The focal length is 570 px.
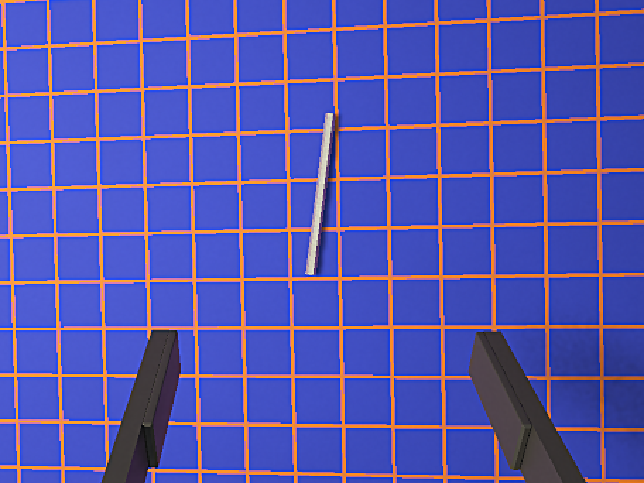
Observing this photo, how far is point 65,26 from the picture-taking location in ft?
0.756

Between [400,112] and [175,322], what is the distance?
4.93 inches

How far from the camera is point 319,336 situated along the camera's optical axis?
233 mm

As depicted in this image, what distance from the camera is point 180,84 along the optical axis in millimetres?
230

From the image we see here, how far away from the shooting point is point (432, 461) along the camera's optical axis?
0.233 m

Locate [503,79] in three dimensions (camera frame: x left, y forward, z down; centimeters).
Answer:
(-7.0, 22.6, -6.3)

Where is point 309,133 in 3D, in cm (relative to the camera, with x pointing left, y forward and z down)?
(0.5, 22.9, -4.4)

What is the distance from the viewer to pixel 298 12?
0.746 ft

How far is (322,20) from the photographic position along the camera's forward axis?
0.227 metres

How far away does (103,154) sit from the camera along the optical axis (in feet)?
0.762

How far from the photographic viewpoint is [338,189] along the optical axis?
0.230 meters

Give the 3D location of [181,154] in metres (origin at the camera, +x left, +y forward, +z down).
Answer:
(0.058, 0.231, -0.036)

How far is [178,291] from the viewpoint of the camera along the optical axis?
23.4cm
